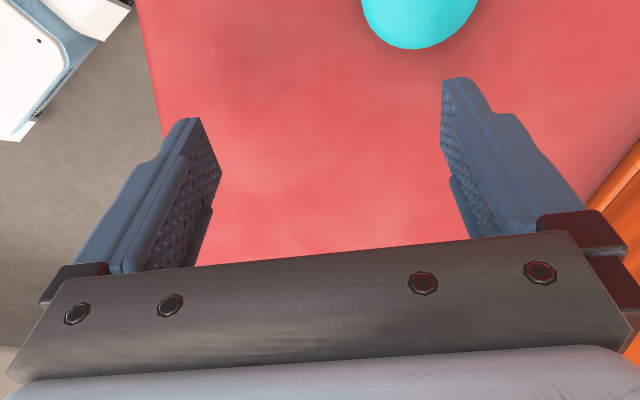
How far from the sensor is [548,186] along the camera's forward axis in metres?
0.086

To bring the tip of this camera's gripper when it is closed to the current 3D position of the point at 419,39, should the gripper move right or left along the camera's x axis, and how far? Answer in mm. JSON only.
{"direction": "right", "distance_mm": 38}

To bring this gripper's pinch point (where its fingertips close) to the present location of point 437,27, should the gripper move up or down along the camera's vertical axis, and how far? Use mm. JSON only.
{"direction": "up", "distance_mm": 39}

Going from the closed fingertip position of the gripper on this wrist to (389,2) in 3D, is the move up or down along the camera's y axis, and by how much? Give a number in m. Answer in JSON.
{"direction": "up", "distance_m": 0.046}

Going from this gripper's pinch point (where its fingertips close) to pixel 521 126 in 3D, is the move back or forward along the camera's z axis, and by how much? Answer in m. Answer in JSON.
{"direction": "back", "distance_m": 0.045}

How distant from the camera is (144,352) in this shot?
60 millimetres

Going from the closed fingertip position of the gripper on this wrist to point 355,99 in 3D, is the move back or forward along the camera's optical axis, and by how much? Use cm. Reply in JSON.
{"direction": "forward", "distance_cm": 2.9}

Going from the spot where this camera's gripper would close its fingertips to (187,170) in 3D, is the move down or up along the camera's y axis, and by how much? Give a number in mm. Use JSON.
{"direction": "down", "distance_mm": 18}

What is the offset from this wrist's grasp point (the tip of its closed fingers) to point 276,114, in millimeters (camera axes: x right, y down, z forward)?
(-22, -15, 37)

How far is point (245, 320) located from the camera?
6.2 centimetres

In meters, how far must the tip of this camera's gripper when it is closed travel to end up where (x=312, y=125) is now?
0.041

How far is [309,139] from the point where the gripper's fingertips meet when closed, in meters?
0.046

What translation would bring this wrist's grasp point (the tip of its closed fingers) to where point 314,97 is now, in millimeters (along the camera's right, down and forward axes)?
(-3, -21, 29)

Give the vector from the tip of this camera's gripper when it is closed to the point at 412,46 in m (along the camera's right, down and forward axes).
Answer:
(0.036, -0.034, 0.003)

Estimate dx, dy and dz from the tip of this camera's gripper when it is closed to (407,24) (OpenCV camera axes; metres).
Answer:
(0.033, -0.040, -0.005)

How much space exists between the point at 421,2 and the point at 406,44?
0.64 inches

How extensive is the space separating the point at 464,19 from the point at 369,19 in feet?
0.119

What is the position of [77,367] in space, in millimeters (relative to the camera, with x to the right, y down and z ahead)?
(-38, 26, 60)

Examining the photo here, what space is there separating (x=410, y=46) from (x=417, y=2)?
1.7cm

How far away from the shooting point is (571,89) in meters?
0.171
